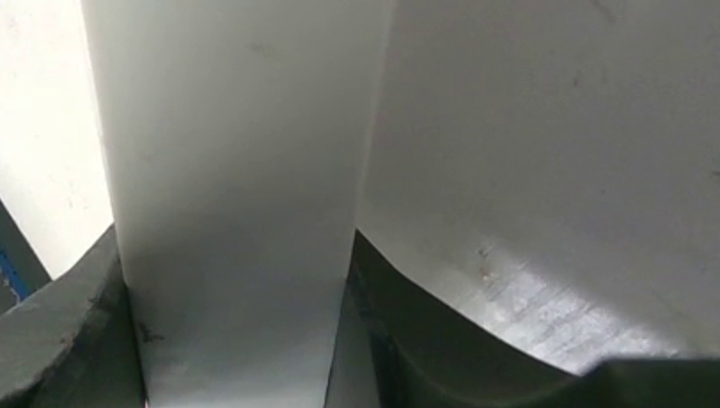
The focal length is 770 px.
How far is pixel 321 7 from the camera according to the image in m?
0.072

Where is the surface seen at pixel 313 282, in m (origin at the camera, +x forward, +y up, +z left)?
(0.105, -0.010, 0.007)

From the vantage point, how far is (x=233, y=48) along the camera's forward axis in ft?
0.244

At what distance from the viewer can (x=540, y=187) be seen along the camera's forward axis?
12.7 centimetres

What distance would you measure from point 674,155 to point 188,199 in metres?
0.066

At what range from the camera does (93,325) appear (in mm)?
87

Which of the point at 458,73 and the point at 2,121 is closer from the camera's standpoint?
the point at 458,73

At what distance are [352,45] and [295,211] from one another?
26 mm

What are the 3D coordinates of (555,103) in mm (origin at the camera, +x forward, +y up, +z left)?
(118, 15, -29)

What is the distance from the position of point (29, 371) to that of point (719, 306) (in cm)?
9.2

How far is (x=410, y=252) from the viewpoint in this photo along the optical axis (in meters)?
0.155

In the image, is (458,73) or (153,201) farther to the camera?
(458,73)

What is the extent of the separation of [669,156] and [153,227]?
0.070 metres

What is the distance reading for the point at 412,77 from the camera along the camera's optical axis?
0.135 metres

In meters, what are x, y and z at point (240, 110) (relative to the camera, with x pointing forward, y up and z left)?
(0.080, 0.010, 0.013)

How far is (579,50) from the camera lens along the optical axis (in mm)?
112

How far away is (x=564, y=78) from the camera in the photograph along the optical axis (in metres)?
0.115

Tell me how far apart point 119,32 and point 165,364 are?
0.062 metres

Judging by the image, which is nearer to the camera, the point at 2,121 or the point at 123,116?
the point at 123,116

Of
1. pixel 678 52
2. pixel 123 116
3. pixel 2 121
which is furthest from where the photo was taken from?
pixel 2 121

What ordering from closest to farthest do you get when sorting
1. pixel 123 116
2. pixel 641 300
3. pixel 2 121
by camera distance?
1. pixel 123 116
2. pixel 641 300
3. pixel 2 121

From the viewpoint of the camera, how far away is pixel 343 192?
0.300 feet

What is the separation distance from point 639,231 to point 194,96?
72mm
